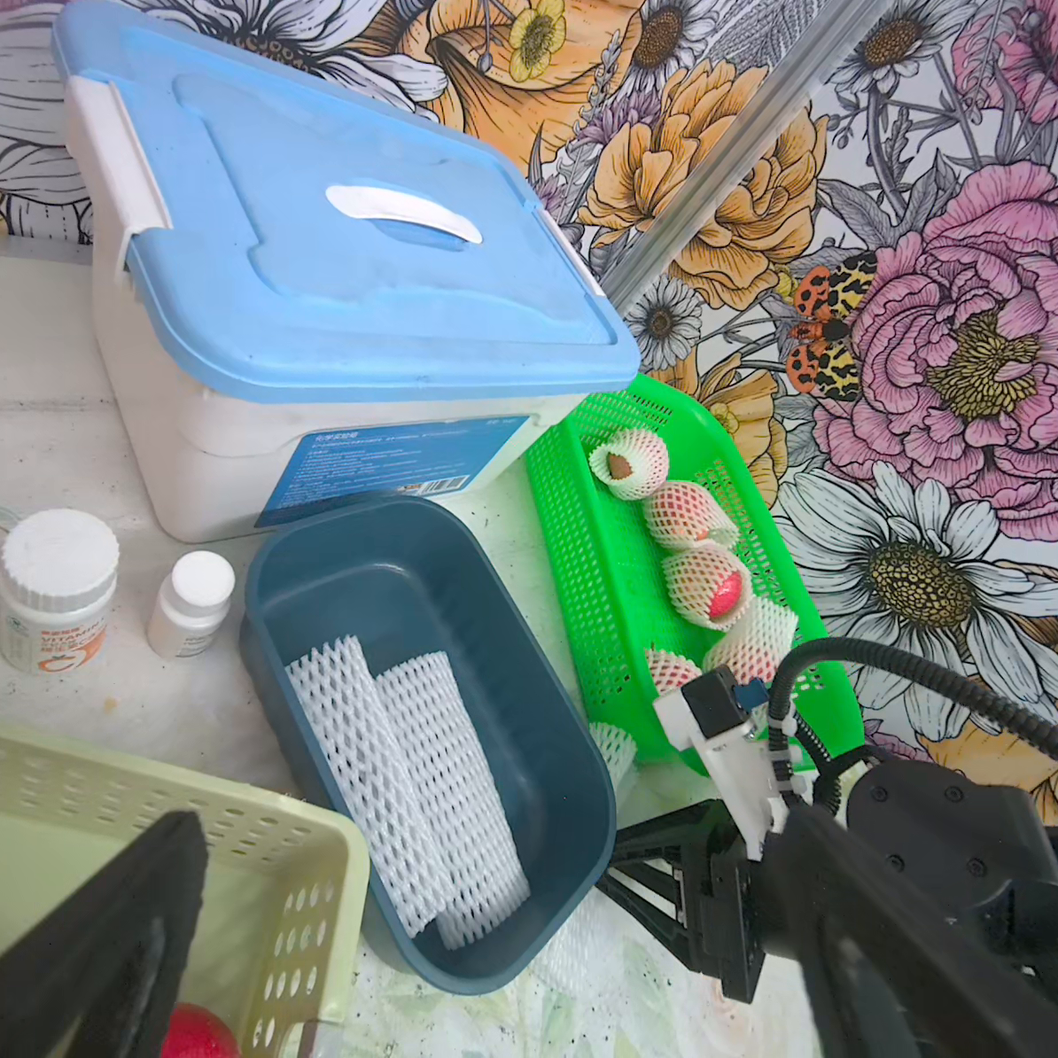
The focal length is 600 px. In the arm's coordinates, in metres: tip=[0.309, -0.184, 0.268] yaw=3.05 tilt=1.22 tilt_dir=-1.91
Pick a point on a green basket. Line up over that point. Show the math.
Green basket: pixel (620, 617)
Going straight down, the gripper lands at: (186, 960)
Gap right in the picture ≈ 0.218 m
Gap up in the picture ≈ 0.189 m
Picture right, in the arm's axes = (cos(yaw), sin(yaw)) = (cos(3.05), sin(3.05)) = (-0.996, 0.091)
Picture up, in the arm's axes = (-sin(yaw), cos(yaw)) = (-0.091, -0.996)
Move = gap right × picture right + gap up × picture up = 0.218 × (-0.996, 0.091) + 0.189 × (-0.091, -0.996) = (-0.234, -0.168) m
New position = tip + move = (0.309, -0.184) + (-0.234, -0.168) = (0.075, -0.352) m
Distance to move = √((-0.234)² + (-0.168)²) = 0.288 m
Lined up to begin with (within 0.02 m)? 0.288 ≥ 0.02, so no
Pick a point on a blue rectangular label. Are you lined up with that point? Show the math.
Blue rectangular label: pixel (414, 457)
Going straight down, the gripper lands at: (186, 960)
Gap right in the picture ≈ 0.054 m
Gap up in the picture ≈ 0.257 m
Picture right, in the arm's axes = (cos(yaw), sin(yaw)) = (cos(3.05), sin(3.05)) = (-0.996, 0.091)
Picture up, in the arm's axes = (-sin(yaw), cos(yaw)) = (-0.091, -0.996)
Move = gap right × picture right + gap up × picture up = 0.054 × (-0.996, 0.091) + 0.257 × (-0.091, -0.996) = (-0.077, -0.251) m
New position = tip + move = (0.309, -0.184) + (-0.077, -0.251) = (0.232, -0.435) m
Distance to move = √((-0.077)² + (-0.251)²) = 0.263 m
Lined up (within 0.02 m)? 0.263 ≥ 0.02, so no
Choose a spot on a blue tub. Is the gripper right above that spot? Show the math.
Blue tub: pixel (385, 572)
Going straight down, the gripper lands at: (186, 960)
Gap right in the picture ≈ 0.069 m
Gap up in the picture ≈ 0.217 m
Picture right, in the arm's axes = (cos(yaw), sin(yaw)) = (cos(3.05), sin(3.05)) = (-0.996, 0.091)
Picture up, in the arm's axes = (-sin(yaw), cos(yaw)) = (-0.091, -0.996)
Move = gap right × picture right + gap up × picture up = 0.069 × (-0.996, 0.091) + 0.217 × (-0.091, -0.996) = (-0.088, -0.210) m
New position = tip + move = (0.309, -0.184) + (-0.088, -0.210) = (0.221, -0.394) m
Distance to move = √((-0.088)² + (-0.210)²) = 0.228 m
Lined up (within 0.02 m)? 0.228 ≥ 0.02, so no
